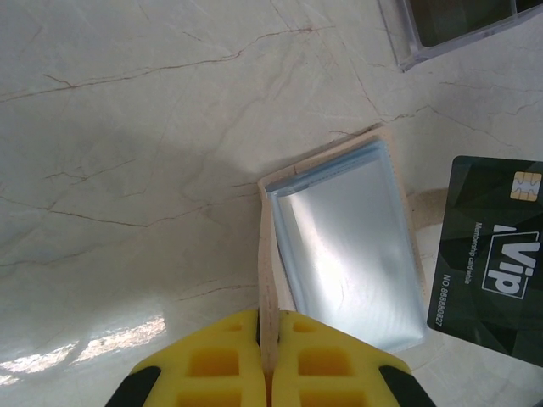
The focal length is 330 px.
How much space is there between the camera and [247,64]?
13.1 centimetres

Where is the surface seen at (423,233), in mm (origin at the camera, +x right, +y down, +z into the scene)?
(90, 17, 191)

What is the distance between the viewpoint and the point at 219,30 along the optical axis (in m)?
0.12

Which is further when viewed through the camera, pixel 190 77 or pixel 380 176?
pixel 380 176

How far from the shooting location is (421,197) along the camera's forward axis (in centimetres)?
18.6

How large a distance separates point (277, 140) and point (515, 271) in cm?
11.3

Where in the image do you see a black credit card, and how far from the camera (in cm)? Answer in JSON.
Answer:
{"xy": [496, 254], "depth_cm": 14.0}

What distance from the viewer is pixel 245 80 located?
13.1cm

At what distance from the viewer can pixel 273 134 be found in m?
0.14

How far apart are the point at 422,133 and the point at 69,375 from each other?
0.635ft

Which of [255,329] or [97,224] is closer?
[255,329]

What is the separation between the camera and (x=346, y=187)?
14.6cm

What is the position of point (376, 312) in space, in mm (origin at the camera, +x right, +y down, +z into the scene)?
(53, 52, 159)

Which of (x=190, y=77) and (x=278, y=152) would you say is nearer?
(x=190, y=77)

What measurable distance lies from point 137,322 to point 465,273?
14.0 centimetres

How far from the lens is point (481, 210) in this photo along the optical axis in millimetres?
141

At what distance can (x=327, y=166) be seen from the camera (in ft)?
0.48

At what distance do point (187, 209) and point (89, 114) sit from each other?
0.04 metres
